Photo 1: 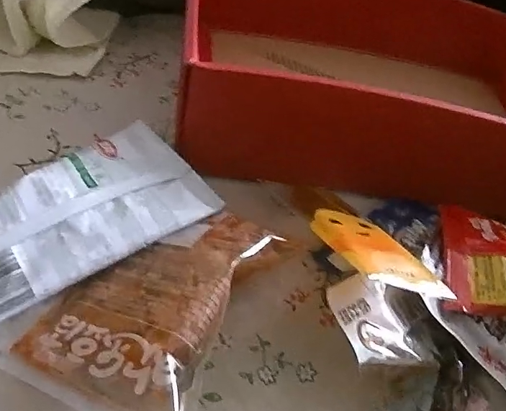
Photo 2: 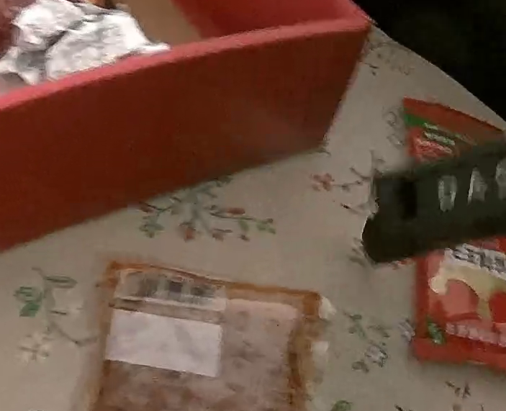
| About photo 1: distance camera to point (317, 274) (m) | 0.266 |
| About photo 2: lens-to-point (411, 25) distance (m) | 0.293 |
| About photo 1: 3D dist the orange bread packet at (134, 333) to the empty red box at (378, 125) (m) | 0.161 |
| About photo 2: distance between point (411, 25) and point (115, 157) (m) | 0.205 |
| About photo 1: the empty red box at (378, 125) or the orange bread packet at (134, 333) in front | orange bread packet |
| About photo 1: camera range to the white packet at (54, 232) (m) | 0.222 |
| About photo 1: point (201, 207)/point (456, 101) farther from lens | point (456, 101) |
